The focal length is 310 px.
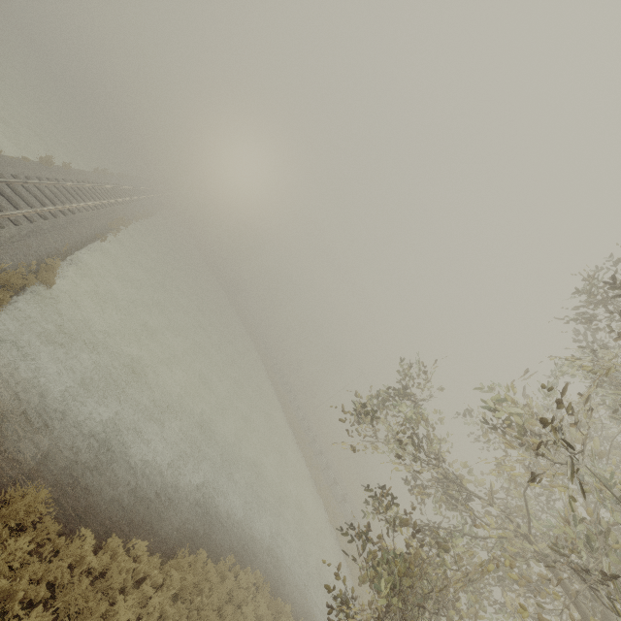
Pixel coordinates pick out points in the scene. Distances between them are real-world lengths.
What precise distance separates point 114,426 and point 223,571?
6.46m

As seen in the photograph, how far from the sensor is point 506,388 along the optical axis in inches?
181

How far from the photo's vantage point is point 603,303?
21.2 ft

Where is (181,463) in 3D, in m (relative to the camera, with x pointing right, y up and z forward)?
(-5.64, -6.70, 13.62)

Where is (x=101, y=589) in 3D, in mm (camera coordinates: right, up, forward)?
(-4901, -6538, 7277)

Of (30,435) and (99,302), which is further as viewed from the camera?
(99,302)

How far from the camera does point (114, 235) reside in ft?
80.9

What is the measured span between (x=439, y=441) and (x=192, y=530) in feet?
31.7

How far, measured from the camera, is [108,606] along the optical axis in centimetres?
654

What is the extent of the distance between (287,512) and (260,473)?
2.97 m

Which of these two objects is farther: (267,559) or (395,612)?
(267,559)

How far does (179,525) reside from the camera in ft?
35.9

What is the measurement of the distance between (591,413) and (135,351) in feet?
61.2

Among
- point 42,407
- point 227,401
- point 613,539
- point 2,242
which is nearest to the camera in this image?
point 613,539

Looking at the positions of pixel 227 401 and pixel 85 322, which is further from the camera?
pixel 227 401

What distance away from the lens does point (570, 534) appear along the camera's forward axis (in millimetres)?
4539

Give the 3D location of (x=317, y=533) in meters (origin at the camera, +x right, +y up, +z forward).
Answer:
(0.52, -16.00, 22.31)

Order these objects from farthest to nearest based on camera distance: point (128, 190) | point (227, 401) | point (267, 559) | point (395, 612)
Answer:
point (128, 190)
point (227, 401)
point (267, 559)
point (395, 612)

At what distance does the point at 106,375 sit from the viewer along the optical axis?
13305 millimetres
